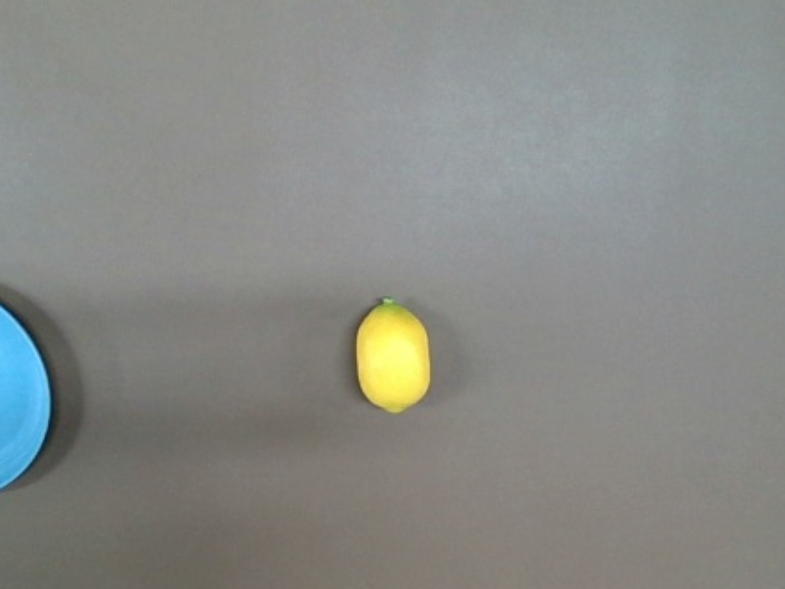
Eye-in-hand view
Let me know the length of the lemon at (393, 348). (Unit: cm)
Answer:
9.0 cm
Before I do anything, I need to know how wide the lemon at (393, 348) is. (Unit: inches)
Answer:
2.2 in
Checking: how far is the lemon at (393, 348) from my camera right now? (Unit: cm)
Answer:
54.1 cm
